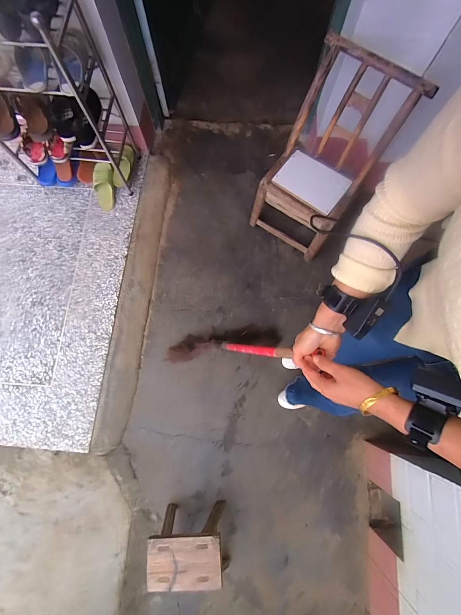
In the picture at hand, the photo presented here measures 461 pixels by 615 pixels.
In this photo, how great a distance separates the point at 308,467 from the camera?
1.168 m

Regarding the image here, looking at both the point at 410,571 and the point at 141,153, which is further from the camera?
the point at 141,153

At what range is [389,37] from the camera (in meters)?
0.923

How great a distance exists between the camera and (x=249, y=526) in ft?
3.623

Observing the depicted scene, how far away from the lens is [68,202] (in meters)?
1.431

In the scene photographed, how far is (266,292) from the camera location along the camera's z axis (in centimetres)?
134.6

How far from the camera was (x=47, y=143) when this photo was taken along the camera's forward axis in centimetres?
119.6

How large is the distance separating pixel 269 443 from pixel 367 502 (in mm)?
459

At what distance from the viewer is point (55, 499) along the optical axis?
1163 millimetres

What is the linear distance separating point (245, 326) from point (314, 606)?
1.093 metres

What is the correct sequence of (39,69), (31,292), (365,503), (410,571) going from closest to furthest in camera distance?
(410,571), (39,69), (365,503), (31,292)

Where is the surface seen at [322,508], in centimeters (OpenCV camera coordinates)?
(37.6, 81.6, 113.3)

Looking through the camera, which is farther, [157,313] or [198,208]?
[198,208]

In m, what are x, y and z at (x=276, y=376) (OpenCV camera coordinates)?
(0.209, 0.317, 1.281)

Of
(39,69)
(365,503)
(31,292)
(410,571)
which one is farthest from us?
(31,292)

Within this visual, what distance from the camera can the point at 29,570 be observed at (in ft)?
3.620

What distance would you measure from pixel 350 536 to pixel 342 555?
0.244 feet

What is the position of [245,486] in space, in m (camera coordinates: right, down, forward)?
(0.063, 0.739, 1.149)

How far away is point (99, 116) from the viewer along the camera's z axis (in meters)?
1.154

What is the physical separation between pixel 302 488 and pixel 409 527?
395 mm

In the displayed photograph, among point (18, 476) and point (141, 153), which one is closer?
point (18, 476)

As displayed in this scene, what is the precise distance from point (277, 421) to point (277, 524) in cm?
38.2

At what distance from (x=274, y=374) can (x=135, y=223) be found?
3.300 feet
